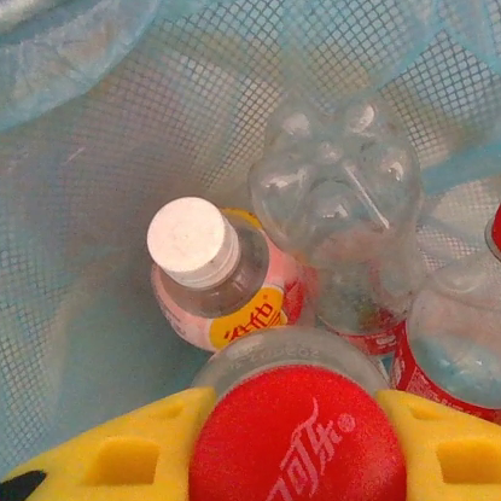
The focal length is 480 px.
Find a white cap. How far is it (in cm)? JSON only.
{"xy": [192, 239], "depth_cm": 17.0}
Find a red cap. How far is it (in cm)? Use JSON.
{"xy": [296, 449], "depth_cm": 6.1}
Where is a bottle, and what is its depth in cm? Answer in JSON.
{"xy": [223, 281], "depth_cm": 18.2}
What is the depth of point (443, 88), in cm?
16.1
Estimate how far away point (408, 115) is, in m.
0.177
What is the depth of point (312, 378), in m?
0.066
